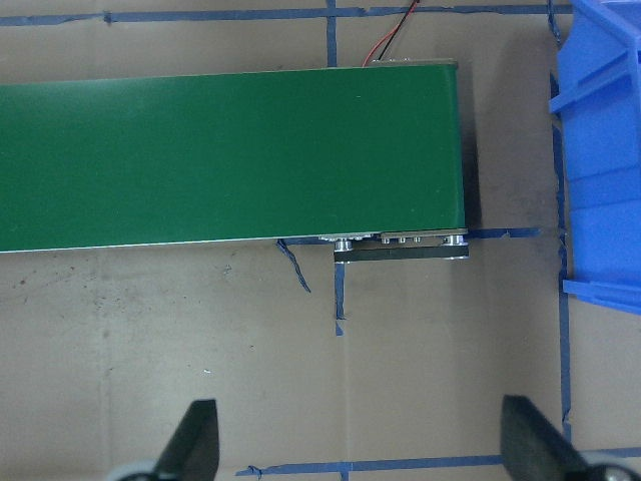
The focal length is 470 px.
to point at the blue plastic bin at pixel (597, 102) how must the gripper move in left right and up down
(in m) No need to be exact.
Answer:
Right by 0.24 m, up by 0.15 m
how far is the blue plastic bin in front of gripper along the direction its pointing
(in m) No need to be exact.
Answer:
0.28 m
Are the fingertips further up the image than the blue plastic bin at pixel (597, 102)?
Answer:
No
